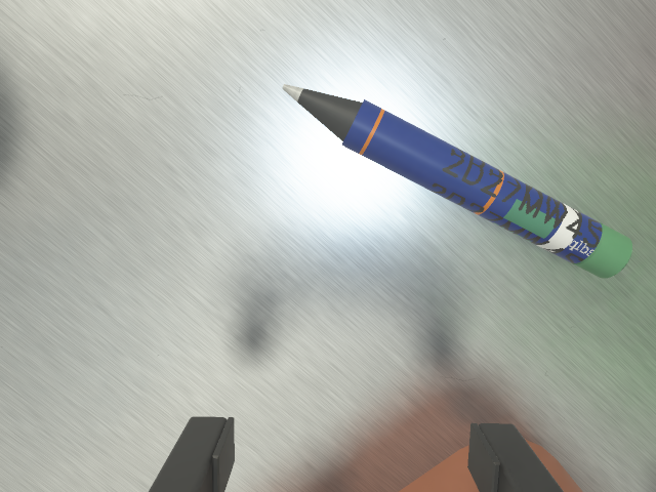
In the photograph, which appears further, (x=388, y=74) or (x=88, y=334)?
(x=88, y=334)

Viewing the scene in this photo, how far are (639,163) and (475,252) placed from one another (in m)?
0.067

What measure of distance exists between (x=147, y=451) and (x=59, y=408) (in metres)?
0.040

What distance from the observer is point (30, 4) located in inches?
6.55

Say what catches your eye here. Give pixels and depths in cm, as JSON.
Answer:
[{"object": "marker", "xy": [468, 181], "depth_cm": 15.9}]

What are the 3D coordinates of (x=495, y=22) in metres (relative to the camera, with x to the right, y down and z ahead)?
(0.058, -0.078, 0.165)

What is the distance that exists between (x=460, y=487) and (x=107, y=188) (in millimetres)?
176

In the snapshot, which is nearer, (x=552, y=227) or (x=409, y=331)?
(x=552, y=227)

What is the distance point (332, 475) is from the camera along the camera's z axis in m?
0.202

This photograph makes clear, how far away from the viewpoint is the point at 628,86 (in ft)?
0.554

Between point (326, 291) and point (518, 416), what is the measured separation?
9.5 cm

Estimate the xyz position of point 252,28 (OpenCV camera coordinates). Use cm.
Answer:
(-2.6, -7.7, 16.7)

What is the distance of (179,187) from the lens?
0.585 ft

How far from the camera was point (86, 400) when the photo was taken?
0.646ft

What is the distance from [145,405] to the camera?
7.76 inches

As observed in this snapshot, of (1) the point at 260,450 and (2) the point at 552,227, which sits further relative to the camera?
(1) the point at 260,450

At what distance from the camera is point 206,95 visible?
172 mm

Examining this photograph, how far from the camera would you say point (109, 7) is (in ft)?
0.545
